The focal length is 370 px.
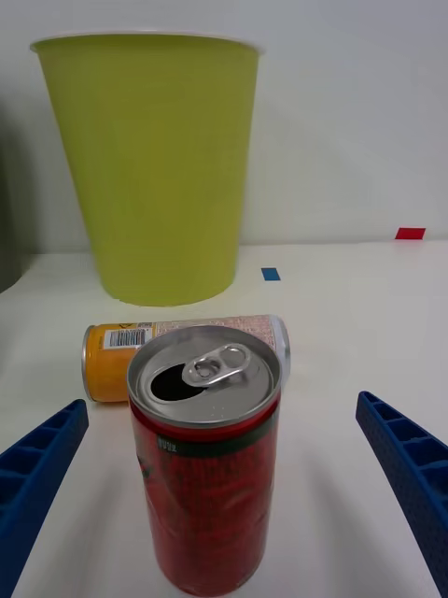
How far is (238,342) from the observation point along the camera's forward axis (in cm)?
13.8

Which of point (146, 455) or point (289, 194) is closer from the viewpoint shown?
point (146, 455)

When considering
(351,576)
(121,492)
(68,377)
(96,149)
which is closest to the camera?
(351,576)

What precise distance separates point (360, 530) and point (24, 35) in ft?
1.74

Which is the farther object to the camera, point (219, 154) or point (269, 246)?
point (269, 246)

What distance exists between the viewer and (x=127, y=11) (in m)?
0.39

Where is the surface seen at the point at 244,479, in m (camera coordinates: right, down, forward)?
(0.007, 0.058, 0.117)

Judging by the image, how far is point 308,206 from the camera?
51.6 cm

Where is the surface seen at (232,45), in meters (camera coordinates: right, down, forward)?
(0.008, -0.192, 0.273)

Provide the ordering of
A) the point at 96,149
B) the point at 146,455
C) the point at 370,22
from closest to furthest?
the point at 146,455, the point at 96,149, the point at 370,22

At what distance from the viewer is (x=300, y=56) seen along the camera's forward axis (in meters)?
0.42

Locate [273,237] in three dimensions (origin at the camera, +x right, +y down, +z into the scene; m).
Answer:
(0.074, -0.091, 0.537)

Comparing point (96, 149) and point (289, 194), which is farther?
point (289, 194)

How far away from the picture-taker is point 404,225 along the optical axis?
544mm

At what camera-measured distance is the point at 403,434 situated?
12.3cm

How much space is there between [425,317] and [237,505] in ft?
1.00

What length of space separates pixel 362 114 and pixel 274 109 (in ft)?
0.37

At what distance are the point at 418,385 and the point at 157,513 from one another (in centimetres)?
21.7

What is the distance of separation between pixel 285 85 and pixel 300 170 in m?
0.10

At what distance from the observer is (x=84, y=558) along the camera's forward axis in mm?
166

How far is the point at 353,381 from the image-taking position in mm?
273

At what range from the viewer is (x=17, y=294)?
1.309 ft

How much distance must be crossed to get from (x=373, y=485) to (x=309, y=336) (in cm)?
14.4
